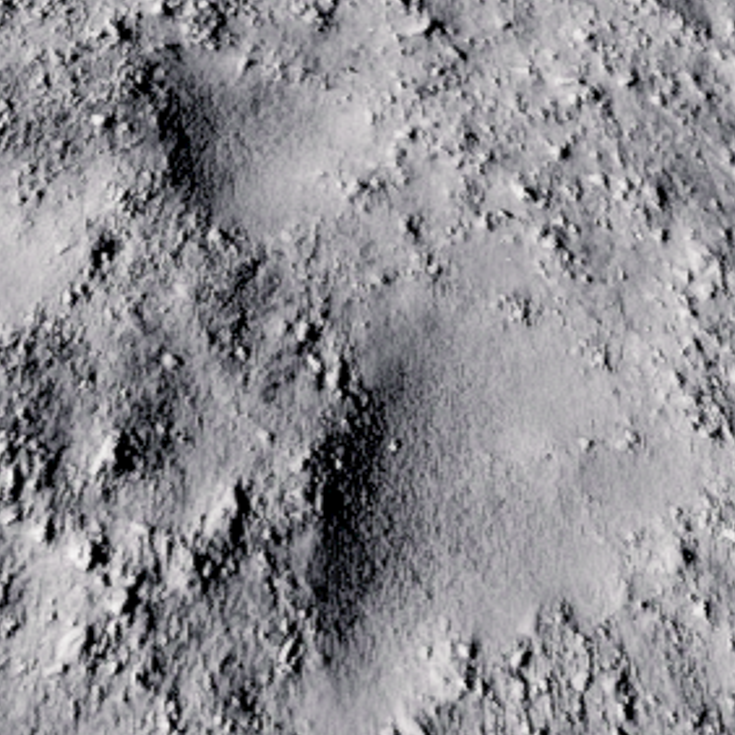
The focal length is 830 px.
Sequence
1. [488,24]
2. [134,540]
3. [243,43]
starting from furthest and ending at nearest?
1. [488,24]
2. [243,43]
3. [134,540]

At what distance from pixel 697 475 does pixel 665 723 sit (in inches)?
34.7

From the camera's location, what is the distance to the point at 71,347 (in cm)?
292

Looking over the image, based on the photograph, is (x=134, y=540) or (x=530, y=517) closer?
(x=134, y=540)

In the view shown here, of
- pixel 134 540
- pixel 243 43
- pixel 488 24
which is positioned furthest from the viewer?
pixel 488 24

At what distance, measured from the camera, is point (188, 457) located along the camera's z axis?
9.39ft

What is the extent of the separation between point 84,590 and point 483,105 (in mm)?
2668

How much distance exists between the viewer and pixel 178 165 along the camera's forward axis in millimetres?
3331

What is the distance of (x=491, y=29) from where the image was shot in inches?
162

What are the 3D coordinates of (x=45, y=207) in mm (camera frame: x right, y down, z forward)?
(-1212, -623, 3119)

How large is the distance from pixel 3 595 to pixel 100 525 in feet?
1.03

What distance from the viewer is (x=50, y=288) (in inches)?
118

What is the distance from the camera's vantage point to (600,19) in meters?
4.35

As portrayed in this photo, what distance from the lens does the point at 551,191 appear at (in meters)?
3.72

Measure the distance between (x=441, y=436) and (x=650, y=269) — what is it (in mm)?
1322

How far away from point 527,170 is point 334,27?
118 cm

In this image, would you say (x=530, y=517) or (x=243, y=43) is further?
(x=243, y=43)

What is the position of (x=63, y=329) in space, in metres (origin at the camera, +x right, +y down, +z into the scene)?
(-1.05, -0.15, 2.94)

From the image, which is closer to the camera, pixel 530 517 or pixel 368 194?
pixel 530 517

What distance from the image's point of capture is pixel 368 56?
12.6 ft

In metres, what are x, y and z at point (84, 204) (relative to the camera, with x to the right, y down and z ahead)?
(-1.08, -0.64, 3.16)

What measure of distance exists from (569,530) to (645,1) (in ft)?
10.4

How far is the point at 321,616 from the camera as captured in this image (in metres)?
2.75
